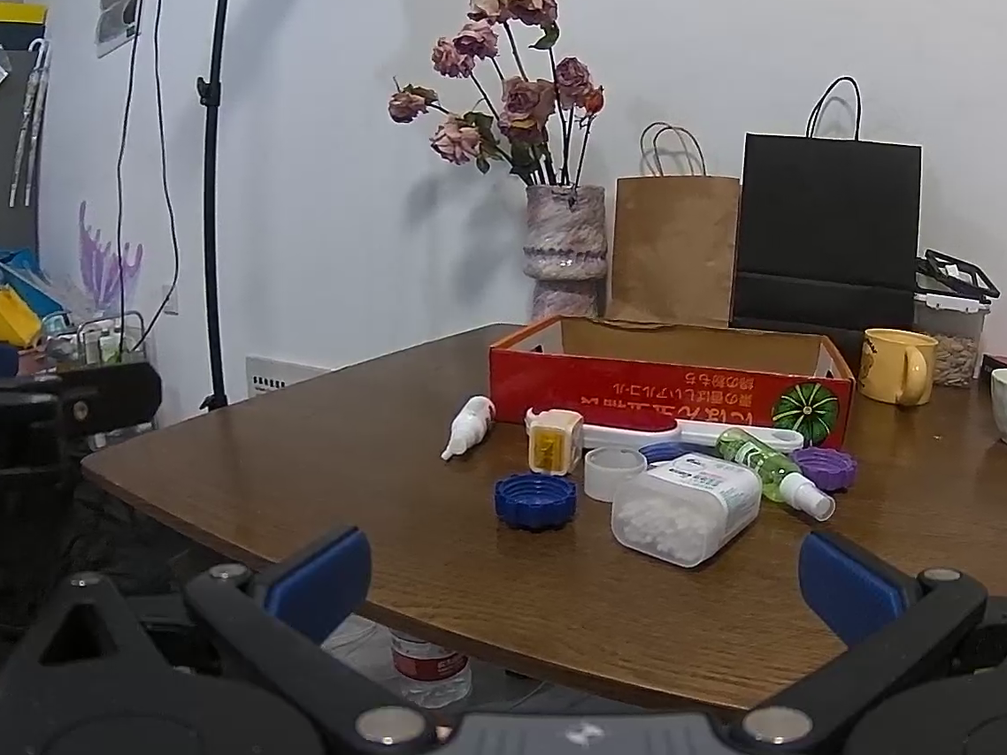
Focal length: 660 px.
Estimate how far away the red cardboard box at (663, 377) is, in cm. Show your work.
True span ≈ 32.5 cm
Edge pixels: (489, 364), (853, 393)
Span in pixels = √((853 − 489)² + (393 − 364)²) = 365 px
Distance from the camera = focal length × true span ÷ span in pixels = 660 × 32.5 ÷ 365 = 58.8 cm
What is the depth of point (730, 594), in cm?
34.3
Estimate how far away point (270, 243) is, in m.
1.404
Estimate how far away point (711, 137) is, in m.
0.976
